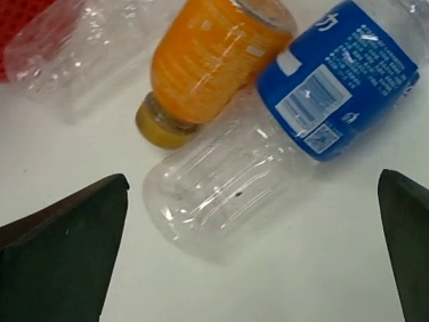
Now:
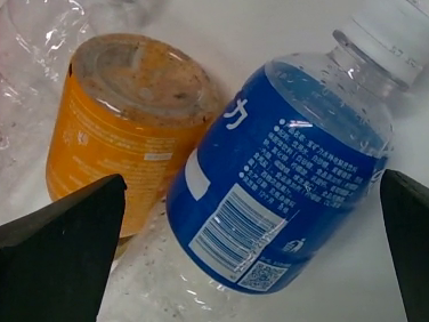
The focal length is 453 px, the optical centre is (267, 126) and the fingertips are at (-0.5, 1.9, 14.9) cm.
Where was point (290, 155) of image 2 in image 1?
[365, 48]
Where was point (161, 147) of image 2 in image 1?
[260, 44]
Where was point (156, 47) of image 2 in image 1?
out of view
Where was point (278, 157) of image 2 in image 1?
[356, 48]
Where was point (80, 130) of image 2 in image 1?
[206, 19]
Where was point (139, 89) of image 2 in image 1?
[251, 2]
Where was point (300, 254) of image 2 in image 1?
[351, 127]
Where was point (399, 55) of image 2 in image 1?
out of view
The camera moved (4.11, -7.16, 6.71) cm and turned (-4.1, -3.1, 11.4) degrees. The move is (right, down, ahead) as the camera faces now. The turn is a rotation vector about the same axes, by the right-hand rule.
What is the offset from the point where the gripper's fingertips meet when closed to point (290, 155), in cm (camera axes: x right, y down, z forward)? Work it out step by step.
Same point in image 1: (365, 48)
Lens distortion: small
Without the rotation = (365, 48) rotated by (4.1, 3.1, -11.4) degrees = (371, -8)
Parallax in y = -8 − 155 = -163 px
Pixels from centre = -8 − 126 = -134 px
Depth = (focal length × move down − pixels from centre × move ahead) / parallax = (453 × (-7.16) − (-134) × 6.71) / (-163) = (-3243.48 − (-899.14)) / (-163) = -2344.34 / (-163) = 14.4 cm
Right of the camera = (x − centre x) × depth / focal length = (290 − 267) × 14.4 / 453 = 0.7 cm
Down from the camera = (y − centre y) × depth / focal length = (155 − 126) × 14.4 / 453 = 0.9 cm
Offset = (right, down, depth) − fingertips = (0.7, 0.9, 14.4) − (-0.5, 1.9, 14.9) = (1.2, -1.0, -0.5) cm
Is that point where the fingertips would close? maybe
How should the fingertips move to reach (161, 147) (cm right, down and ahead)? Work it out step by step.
Same point in image 1: (260, 44)
Lens distortion: small
Without the rotation = (260, 44) rotated by (4.1, 3.1, -11.4) degrees = (265, 11)
Parallax in y = 11 − 147 = -136 px
Pixels from centre = 11 − 126 = -115 px
Depth = (focal length × move down − pixels from centre × move ahead) / parallax = (453 × (-7.16) − (-115) × 6.71) / (-136) = (-3243.48 − (-771.65)) / (-136) = -2471.83 / (-136) = 18.2 cm
Right of the camera = (x − centre x) × depth / focal length = (161 − 267) × 18.2 / 453 = -4.3 cm
Down from the camera = (y − centre y) × depth / focal length = (147 − 126) × 18.2 / 453 = 0.8 cm
Offset = (right, down, depth) − fingertips = (-4.3, 0.8, 18.2) − (-0.5, 1.9, 14.9) = (-3.8, -1.1, 3.3) cm
Is that point where the fingertips would close? no
